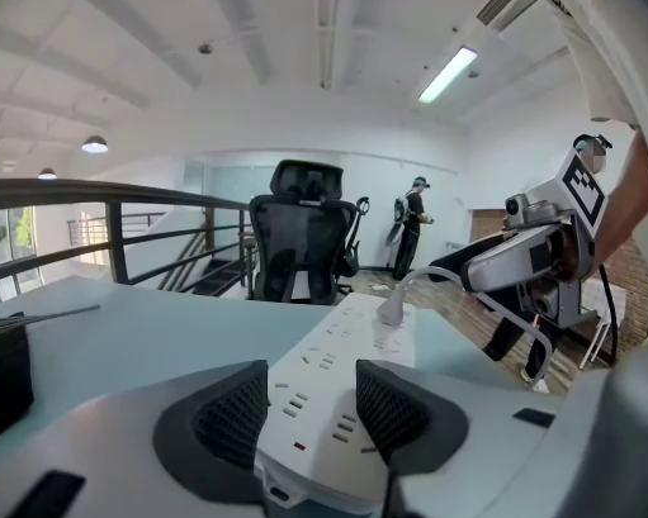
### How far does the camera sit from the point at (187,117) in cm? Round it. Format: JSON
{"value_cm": 278}

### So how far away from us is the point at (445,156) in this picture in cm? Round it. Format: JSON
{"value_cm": 321}

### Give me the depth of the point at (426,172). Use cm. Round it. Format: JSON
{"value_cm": 331}

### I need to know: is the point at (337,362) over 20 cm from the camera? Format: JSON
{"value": false}

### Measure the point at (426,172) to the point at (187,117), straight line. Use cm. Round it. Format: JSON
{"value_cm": 483}

